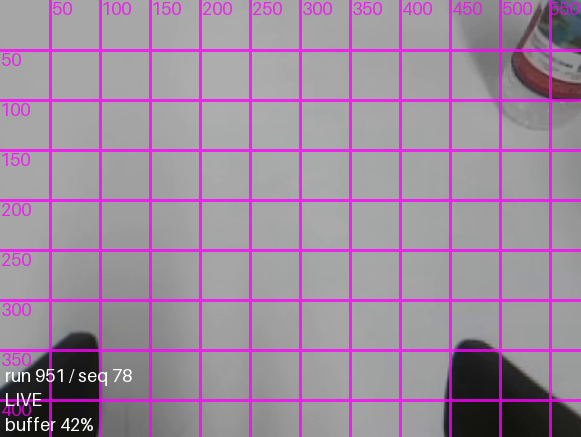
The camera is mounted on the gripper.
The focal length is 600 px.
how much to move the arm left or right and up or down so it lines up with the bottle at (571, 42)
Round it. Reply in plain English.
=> The move is 19 cm right and 3 cm up.
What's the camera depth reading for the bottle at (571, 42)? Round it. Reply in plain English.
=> I'd say 38 cm.
